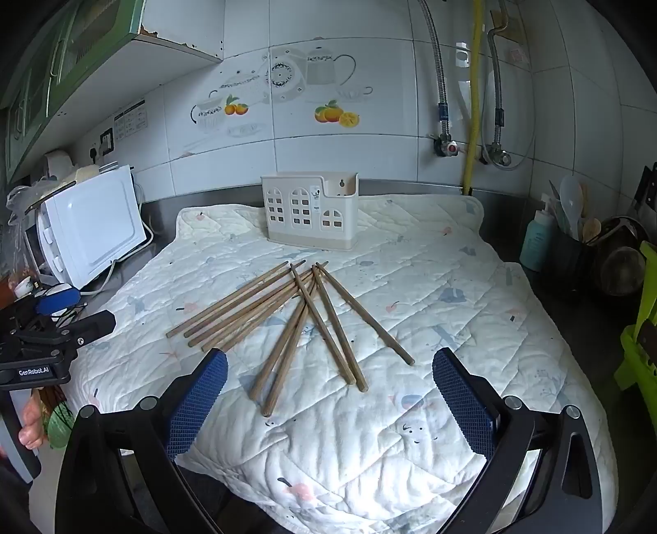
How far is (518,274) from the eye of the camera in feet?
1.14

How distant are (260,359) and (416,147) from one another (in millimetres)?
528

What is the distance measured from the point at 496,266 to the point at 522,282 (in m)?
0.06

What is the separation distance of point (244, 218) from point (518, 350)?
2.009 ft

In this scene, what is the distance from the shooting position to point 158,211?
64.1 centimetres

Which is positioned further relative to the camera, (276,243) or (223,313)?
(276,243)

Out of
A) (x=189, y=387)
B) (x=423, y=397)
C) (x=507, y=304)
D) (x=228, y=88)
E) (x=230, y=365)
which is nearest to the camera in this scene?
(x=189, y=387)

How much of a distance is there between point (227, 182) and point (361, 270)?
1.421 feet

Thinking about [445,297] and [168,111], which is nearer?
[445,297]

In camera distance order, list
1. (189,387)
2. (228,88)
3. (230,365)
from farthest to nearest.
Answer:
(228,88) > (230,365) > (189,387)

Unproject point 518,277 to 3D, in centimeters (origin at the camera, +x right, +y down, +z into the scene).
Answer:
(32.6, -0.4, 34.3)

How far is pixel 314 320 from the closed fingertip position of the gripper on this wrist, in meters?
0.18

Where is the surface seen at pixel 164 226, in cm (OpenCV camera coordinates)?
(-51.1, -16.7, 66.4)

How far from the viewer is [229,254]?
0.49m

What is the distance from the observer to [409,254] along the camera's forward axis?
1.501 ft

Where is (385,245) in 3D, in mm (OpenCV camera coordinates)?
(116, -68, 497)

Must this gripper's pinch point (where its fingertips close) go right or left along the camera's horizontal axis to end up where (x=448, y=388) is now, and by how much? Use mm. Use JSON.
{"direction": "right", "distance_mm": 48}

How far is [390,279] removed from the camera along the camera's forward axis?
1.255 ft

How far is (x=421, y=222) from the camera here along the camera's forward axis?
21.36 inches

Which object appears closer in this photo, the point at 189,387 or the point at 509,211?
the point at 189,387

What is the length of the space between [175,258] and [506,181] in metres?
0.81

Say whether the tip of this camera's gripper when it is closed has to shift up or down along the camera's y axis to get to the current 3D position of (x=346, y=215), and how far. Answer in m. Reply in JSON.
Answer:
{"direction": "up", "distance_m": 0.152}

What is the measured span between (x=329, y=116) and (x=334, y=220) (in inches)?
10.12

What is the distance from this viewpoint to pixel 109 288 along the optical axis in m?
0.44

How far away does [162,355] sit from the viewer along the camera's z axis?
256 mm

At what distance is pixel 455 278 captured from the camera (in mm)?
373

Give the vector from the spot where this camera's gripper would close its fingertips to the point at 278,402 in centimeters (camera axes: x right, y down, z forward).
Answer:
(-4.6, 7.7, 8.2)
